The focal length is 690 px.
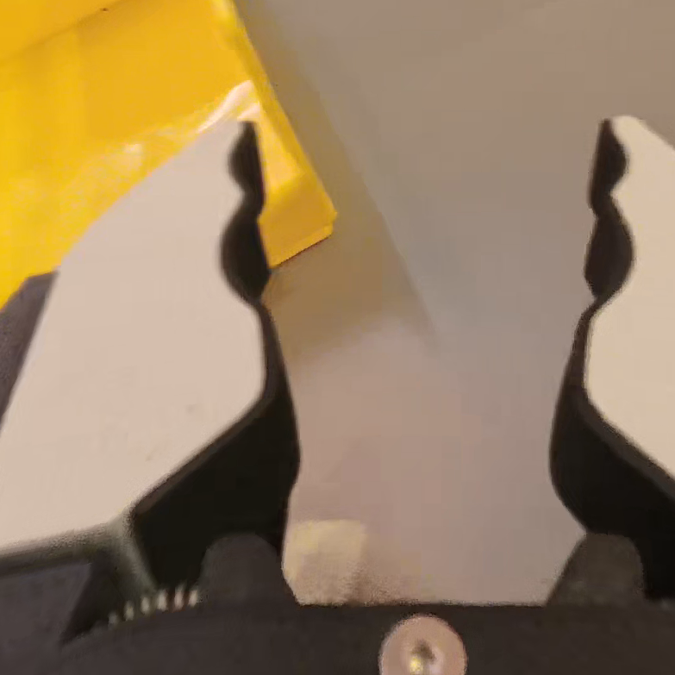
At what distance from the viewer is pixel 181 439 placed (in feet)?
0.246

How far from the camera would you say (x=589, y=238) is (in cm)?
21.9

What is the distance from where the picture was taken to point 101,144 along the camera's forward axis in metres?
0.355

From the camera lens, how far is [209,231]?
0.321 feet

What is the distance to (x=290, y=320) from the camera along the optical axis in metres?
0.257

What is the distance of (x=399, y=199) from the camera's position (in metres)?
0.260

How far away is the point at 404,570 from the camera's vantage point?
0.204 metres

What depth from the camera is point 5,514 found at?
7.2 cm
